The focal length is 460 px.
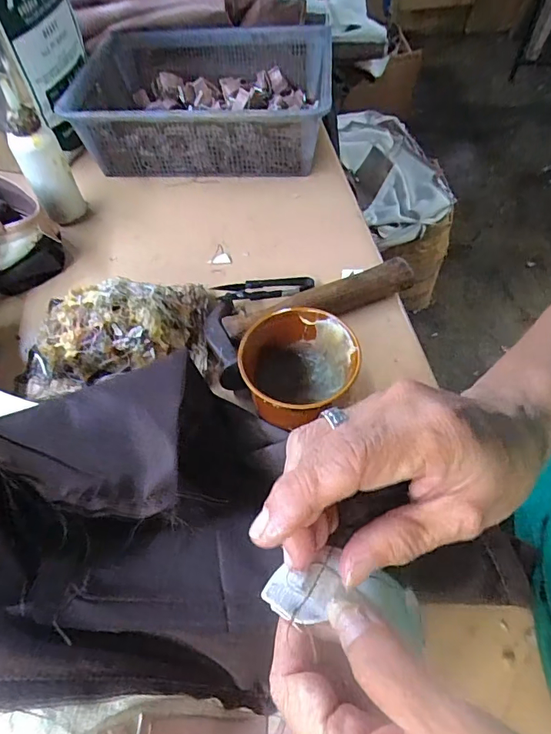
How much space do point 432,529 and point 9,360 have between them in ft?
1.313

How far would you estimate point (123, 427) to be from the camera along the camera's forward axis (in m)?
0.295

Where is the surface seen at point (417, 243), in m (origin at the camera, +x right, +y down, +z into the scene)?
(0.350, -0.304, 1.142)

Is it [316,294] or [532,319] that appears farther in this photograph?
[532,319]

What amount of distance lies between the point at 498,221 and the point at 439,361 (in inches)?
27.18

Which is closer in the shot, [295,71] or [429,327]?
[295,71]

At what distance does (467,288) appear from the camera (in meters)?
1.466

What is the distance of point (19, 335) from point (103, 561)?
0.285 meters

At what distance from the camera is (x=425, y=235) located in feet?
3.719

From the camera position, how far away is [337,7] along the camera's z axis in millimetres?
1660

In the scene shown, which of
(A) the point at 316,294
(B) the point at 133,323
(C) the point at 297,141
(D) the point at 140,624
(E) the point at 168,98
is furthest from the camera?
(E) the point at 168,98

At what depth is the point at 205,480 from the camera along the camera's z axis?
31.0cm

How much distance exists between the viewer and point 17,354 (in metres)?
0.430

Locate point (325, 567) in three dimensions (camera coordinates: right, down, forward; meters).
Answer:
(0.019, 0.078, 0.180)

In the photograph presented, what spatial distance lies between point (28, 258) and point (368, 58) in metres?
1.617

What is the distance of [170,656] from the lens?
0.236 m

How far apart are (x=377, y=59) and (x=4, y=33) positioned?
1507mm

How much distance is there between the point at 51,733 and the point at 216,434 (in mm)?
208

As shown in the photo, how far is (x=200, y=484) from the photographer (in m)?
0.305

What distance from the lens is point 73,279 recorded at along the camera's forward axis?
0.476m

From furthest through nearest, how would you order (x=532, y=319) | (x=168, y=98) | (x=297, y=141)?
(x=532, y=319) > (x=168, y=98) > (x=297, y=141)

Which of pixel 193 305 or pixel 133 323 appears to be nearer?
pixel 133 323

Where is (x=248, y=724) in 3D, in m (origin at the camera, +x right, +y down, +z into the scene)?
(-0.014, 0.187, 0.242)
